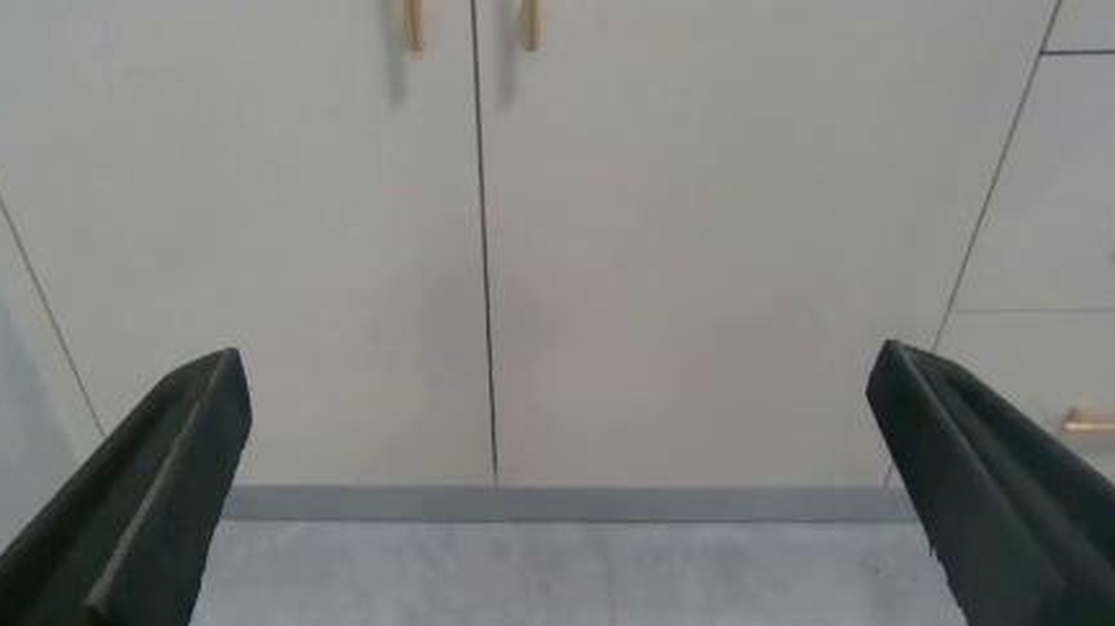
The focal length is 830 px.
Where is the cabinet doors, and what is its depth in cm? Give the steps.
Position in the image: (714, 197)
Edge pixels: (487, 212), (977, 212)
Span in pixels = 977 - 487 = 490 px
Physical span ≈ 40.6 cm
Distance = focal length · physical span / span in pixels = 830 · 40.6 / 490 = 68.8 cm
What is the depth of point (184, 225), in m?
0.704
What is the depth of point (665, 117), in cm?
63.6
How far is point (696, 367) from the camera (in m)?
0.796
